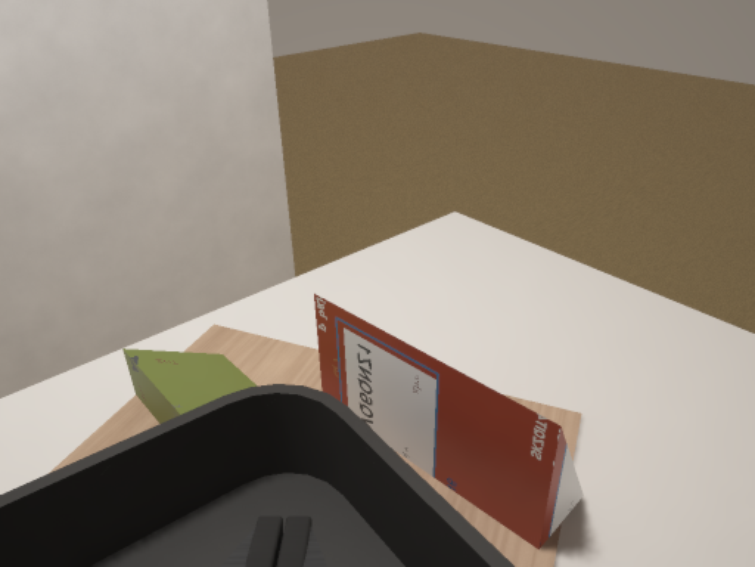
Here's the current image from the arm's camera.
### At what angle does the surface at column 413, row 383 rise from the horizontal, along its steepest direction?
90 degrees

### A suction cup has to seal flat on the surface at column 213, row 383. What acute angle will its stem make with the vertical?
30 degrees

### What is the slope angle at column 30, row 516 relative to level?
90 degrees

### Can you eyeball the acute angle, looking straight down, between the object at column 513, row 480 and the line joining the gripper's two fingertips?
44 degrees

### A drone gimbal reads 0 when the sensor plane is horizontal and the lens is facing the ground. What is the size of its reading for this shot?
59 degrees

